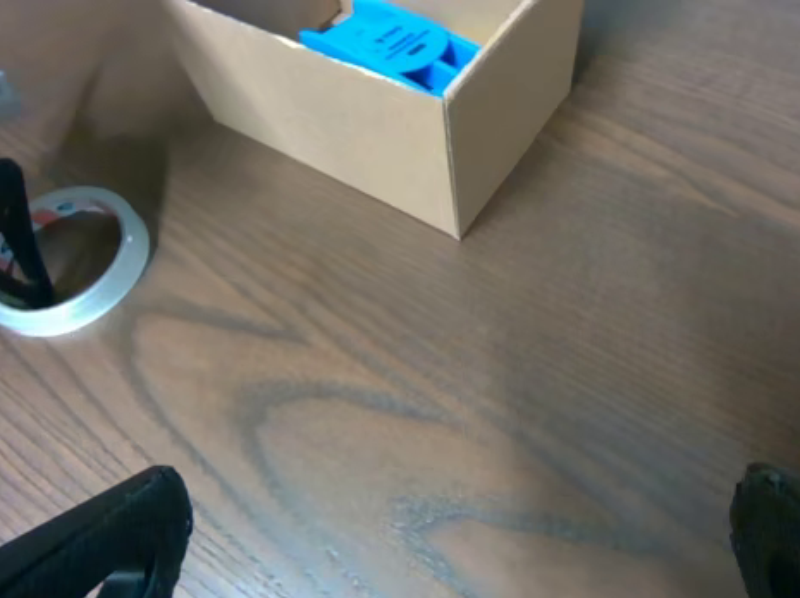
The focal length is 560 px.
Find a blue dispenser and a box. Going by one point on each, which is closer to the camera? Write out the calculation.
Blue dispenser: pixel (386, 40), depth: about 34.5 cm
Box: pixel (424, 148), depth: about 25.9 cm
Comparison: 25.9 < 34.5
Closer to the camera: box
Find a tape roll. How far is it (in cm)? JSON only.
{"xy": [38, 323], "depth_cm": 29.6}
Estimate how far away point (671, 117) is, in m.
0.344
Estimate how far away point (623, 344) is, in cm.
27.6
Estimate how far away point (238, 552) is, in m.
0.242
